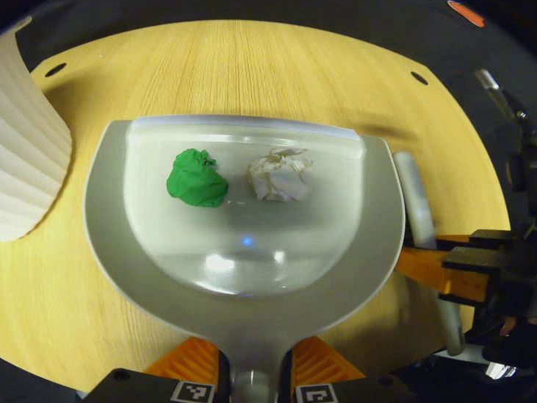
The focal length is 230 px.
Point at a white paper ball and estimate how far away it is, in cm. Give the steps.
Location: (281, 174)
Opposite edges: (248, 173), (308, 173)
Size in the image = 308 - 248 = 60 px
True size ≈ 4.5 cm
Distance = focal length * true size / size in the image = 230 * 4.5 / 60 = 17.2 cm
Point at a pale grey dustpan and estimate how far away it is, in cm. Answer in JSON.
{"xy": [245, 306], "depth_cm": 14.6}
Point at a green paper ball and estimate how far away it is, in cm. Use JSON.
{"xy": [196, 179], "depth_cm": 15.7}
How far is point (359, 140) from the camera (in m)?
0.170
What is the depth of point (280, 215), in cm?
17.1
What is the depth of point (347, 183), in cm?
17.6
